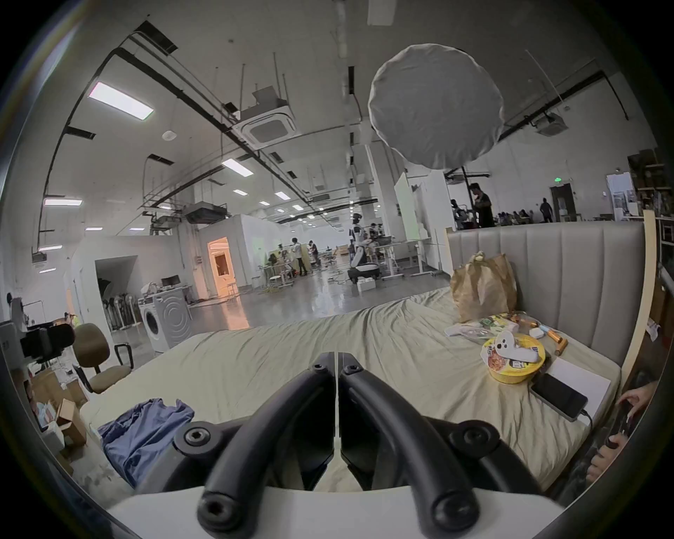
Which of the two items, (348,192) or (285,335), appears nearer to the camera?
(285,335)

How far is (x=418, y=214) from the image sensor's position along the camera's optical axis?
4014mm

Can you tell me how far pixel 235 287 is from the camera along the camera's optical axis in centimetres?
704.7

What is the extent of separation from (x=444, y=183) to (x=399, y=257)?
3555 mm

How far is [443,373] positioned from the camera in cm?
46.8

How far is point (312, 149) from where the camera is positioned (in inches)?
272.81

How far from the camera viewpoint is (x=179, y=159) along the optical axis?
465.9cm

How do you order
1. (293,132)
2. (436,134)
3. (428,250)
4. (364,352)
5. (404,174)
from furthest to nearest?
(428,250), (404,174), (293,132), (436,134), (364,352)

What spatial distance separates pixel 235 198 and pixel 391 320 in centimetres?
855.4

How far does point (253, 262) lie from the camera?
7.151 metres

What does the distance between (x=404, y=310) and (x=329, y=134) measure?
7.311 metres

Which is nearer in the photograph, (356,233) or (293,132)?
(293,132)

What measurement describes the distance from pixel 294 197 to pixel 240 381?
8.140 meters

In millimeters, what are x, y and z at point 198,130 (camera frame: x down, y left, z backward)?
(-3970, 3967, -3817)

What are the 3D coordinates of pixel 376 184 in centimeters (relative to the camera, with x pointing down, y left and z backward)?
(-276.8, -127.6, -604.6)

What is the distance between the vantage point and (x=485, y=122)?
72.4 centimetres

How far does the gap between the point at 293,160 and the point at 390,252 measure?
5937 millimetres

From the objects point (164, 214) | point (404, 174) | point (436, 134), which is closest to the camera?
point (436, 134)

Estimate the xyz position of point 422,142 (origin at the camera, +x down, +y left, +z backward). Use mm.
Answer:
(-805, -540, -1023)

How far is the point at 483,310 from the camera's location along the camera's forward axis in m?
0.613

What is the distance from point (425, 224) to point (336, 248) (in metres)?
4.476

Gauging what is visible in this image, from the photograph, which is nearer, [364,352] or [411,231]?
[364,352]

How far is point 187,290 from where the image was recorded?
632.6cm
